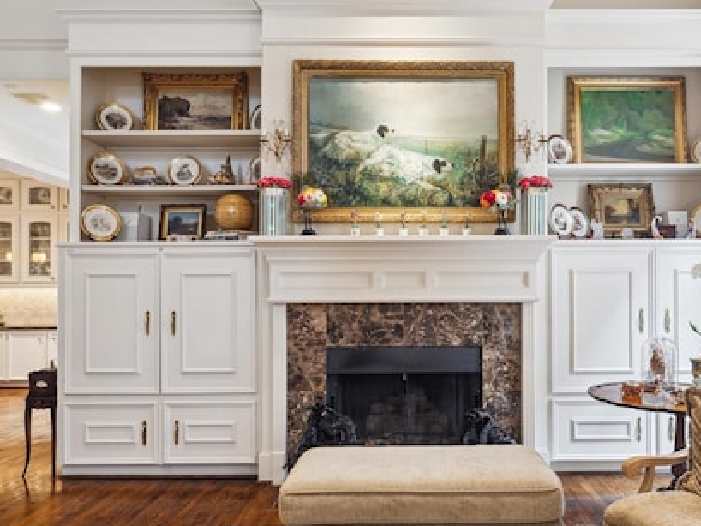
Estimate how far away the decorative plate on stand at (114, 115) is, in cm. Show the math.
Edges: (95, 116), (133, 116)
Physical span: about 26.1 cm
Span in pixels = 133 - 95 = 38 px
Focal length: about 610 px
Distance from the camera = focal length * physical span / span in pixels = 610 * 26.1 / 38 = 419.0 cm
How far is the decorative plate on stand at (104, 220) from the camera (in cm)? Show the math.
Edges: (80, 222), (122, 222)
Physical span: about 28.4 cm
Span in pixels = 122 - 80 = 42 px
Distance from the camera = focal length * physical span / span in pixels = 610 * 28.4 / 42 = 412.5 cm
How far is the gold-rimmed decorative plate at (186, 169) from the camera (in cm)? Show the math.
Edges: (167, 170), (201, 170)
Physical span: about 23.6 cm
Span in pixels = 201 - 167 = 34 px
Distance from the camera = focal length * physical span / span in pixels = 610 * 23.6 / 34 = 423.4 cm
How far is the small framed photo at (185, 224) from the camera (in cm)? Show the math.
Edges: (160, 223), (204, 223)
Physical span: about 31.9 cm
Span in pixels = 204 - 160 = 44 px
Distance from the camera = focal length * physical span / span in pixels = 610 * 31.9 / 44 = 442.2 cm
